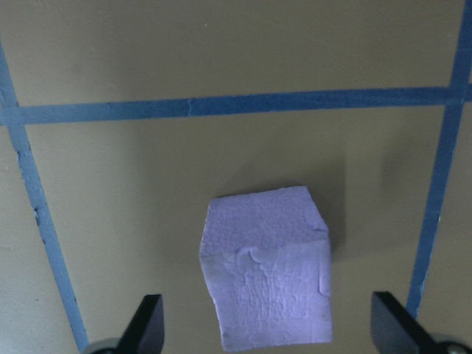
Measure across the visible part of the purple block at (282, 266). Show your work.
Physical span ~ 5.8 cm
Edges: (203, 275), (330, 262)
Span in pixels = sqrt((330 - 203)**2 + (275 - 262)**2) = 128 px
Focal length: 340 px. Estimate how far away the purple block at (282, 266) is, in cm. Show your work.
Distance = focal length * physical span / span in pixels = 340 * 5.8 / 128 = 15.4 cm
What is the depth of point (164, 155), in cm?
19.5
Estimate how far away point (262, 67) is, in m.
0.175
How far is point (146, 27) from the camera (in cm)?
16.8
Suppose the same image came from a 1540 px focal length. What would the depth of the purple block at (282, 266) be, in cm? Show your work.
Distance = focal length * physical span / span in pixels = 1540 * 5.8 / 128 = 69.8 cm
